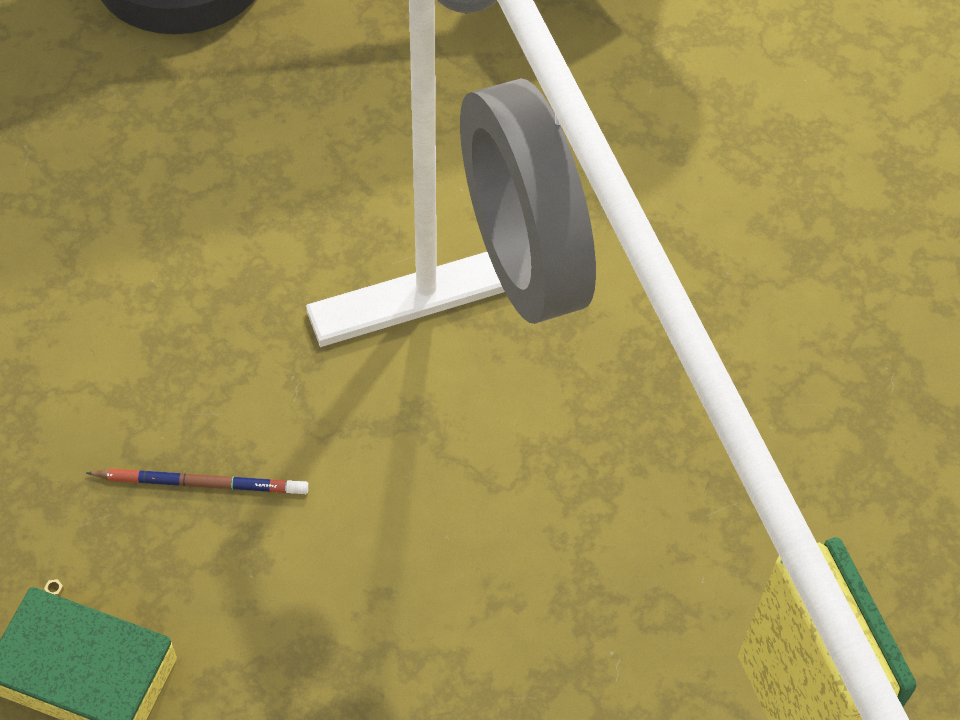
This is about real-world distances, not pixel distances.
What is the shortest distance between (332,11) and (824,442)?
0.498 metres

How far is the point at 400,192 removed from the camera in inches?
46.66

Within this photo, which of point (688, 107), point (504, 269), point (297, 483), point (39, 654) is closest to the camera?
point (504, 269)

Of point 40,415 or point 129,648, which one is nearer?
point 129,648

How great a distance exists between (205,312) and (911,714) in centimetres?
51.9

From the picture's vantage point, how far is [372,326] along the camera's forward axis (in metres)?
1.116

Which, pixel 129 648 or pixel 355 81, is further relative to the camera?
pixel 355 81

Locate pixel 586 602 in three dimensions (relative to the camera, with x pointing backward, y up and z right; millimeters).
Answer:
(-1024, -147, 65)

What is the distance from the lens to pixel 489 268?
3.732ft

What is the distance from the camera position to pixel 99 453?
1.072 meters

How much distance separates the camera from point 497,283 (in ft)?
3.712

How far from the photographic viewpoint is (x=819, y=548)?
591 mm

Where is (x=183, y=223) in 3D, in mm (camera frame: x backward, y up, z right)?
(-1168, 95, -206)

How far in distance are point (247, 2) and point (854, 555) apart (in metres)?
0.606

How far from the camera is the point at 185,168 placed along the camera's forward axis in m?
1.193

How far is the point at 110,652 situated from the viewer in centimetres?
96.9

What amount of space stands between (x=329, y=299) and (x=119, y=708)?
0.310 metres
